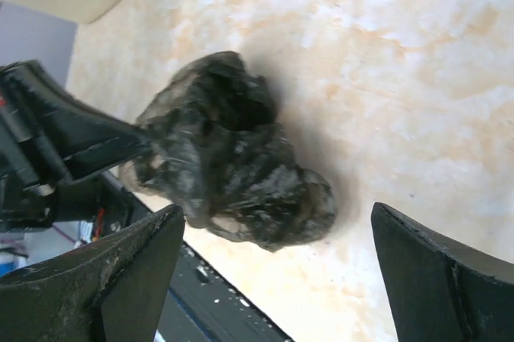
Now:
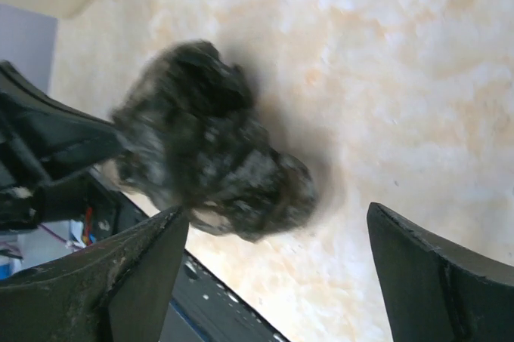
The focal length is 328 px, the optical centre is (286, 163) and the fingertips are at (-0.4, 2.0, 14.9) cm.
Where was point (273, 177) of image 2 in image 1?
[295, 191]
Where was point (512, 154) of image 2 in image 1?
out of view
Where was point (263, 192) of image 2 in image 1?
[284, 204]
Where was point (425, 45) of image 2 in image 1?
[444, 67]
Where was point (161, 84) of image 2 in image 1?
[194, 95]
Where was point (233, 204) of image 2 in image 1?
[253, 213]
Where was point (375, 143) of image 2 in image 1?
[392, 156]
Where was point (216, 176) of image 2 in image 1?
[240, 186]
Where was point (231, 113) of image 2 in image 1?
[260, 128]
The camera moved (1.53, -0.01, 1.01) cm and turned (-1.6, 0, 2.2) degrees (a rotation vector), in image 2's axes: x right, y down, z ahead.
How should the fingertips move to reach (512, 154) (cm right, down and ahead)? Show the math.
Match in image 1: out of view, so can't triangulate
Depth by eye ≈ 17.8 cm
Right of the camera = (x − centre x) × depth / focal length = (512 − 286) × 17.8 / 328 = 12.3 cm
Down from the camera = (y − centre y) × depth / focal length = (154 − 163) × 17.8 / 328 = -0.5 cm
From the fingertips = (right, down, depth) − fingertips = (12.3, -0.5, 17.8) − (-0.4, 2.0, 14.9) = (12.7, -2.5, 2.9) cm
Between the fingers? no
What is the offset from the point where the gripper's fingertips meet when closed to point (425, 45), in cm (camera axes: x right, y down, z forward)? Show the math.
Match in image 1: (444, 67)
Lens distortion: small
Without the rotation = (444, 67) rotated by (1.6, 0, -2.2) degrees = (441, 51)
Parallax in x = 441 − 425 = 16 px
Pixels from centre = 441 − 286 = 155 px
Depth = (focal length × move right − pixels from centre × move ahead) / parallax = (328 × 1.53 − 155 × 1.01) / 16 = (501.84 − 156.55) / 16 = 345.29 / 16 = 21.6 cm
Right of the camera ≈ 9.3 cm
Down from the camera ≈ -7.9 cm
From the fingertips = (right, down, depth) − fingertips = (9.3, -7.9, 21.6) − (-0.4, 2.0, 14.9) = (9.7, -9.9, 6.7) cm
Between the fingers? no
